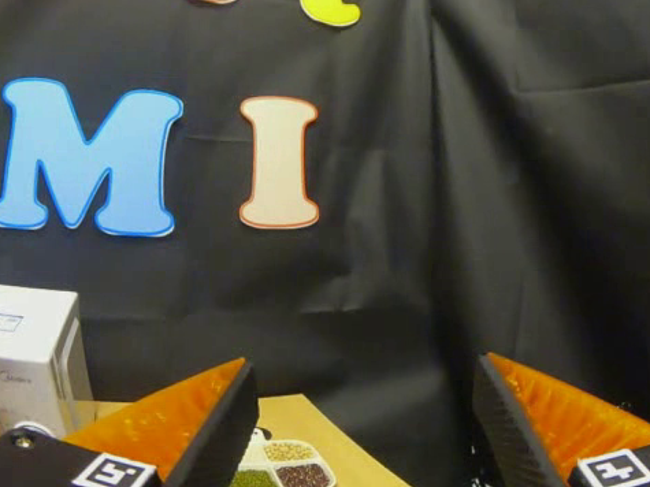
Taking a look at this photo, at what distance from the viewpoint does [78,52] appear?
2.195ft

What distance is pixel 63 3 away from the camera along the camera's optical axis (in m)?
0.636

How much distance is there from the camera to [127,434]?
0.333 ft

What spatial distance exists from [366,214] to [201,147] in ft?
1.241

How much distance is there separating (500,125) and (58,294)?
3.013 ft

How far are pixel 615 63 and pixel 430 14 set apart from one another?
57.8 centimetres

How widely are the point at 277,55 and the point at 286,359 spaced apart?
2.373 ft

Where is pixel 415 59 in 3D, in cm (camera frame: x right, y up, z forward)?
(22.0, 51.3, 97.8)

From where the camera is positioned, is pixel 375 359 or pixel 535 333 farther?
pixel 375 359

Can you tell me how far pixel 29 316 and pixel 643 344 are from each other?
949 mm

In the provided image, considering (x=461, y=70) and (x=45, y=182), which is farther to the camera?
(x=461, y=70)

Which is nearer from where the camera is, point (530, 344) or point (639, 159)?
point (639, 159)

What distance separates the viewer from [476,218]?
839 mm

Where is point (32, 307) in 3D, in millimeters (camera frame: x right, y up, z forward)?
(-410, -117, 512)

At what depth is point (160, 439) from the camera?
10.2 cm

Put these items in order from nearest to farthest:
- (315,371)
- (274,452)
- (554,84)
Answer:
1. (274,452)
2. (554,84)
3. (315,371)

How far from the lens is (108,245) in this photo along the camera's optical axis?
0.721 meters

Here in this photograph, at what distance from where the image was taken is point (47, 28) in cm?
62.9

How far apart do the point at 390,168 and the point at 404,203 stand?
0.092m

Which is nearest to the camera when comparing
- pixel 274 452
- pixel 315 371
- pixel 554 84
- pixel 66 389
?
pixel 66 389

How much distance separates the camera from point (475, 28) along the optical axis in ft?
2.882

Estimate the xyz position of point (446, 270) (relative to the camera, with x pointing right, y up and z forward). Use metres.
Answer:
(0.252, -0.067, 0.890)

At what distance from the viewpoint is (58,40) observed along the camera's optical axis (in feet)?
2.115
